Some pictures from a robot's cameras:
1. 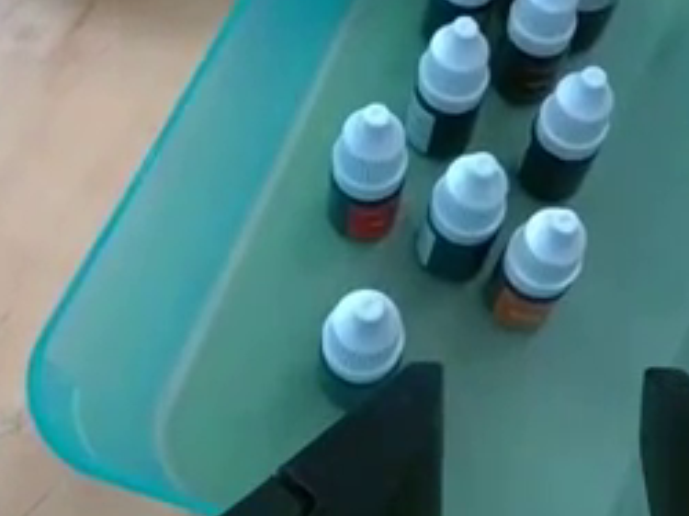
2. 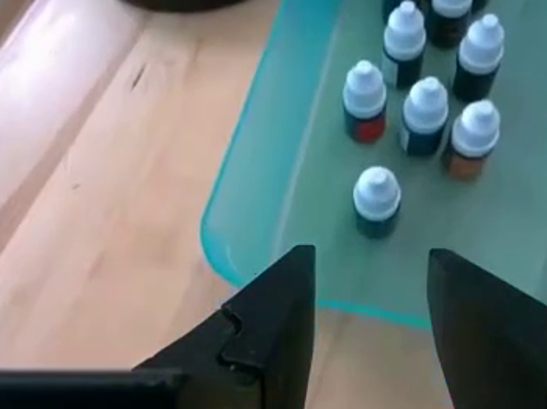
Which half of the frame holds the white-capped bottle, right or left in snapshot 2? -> Right
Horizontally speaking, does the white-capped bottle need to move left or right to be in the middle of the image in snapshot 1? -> Left
